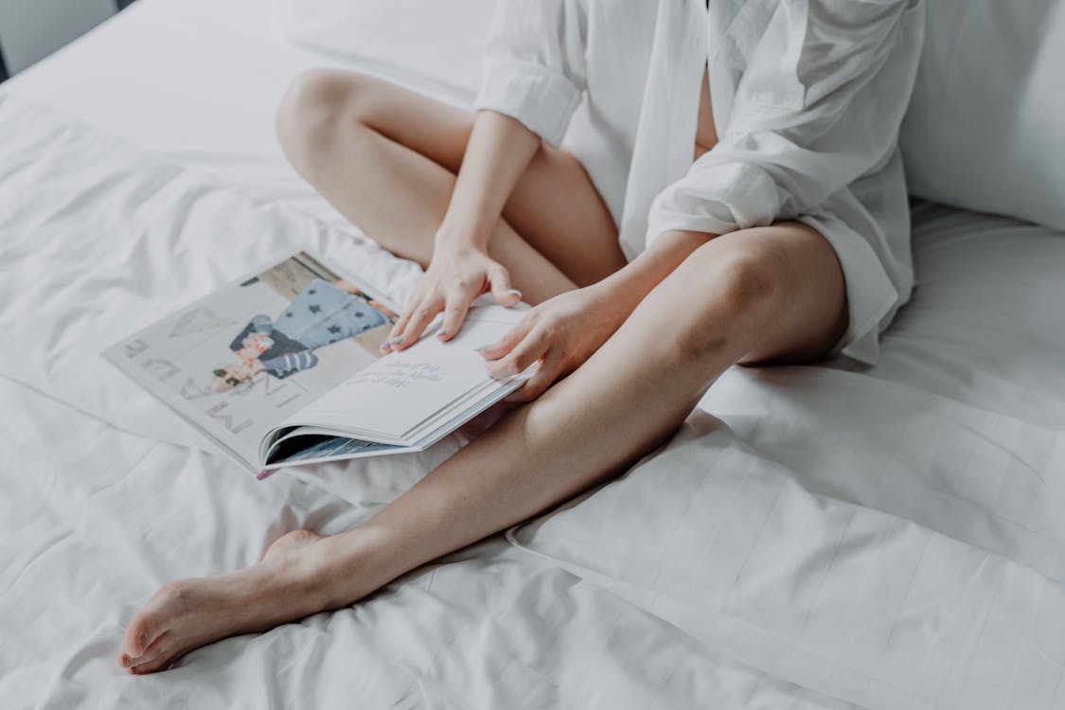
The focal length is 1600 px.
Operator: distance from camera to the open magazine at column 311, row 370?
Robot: 1.56m
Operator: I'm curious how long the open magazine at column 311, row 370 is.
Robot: 0.40m
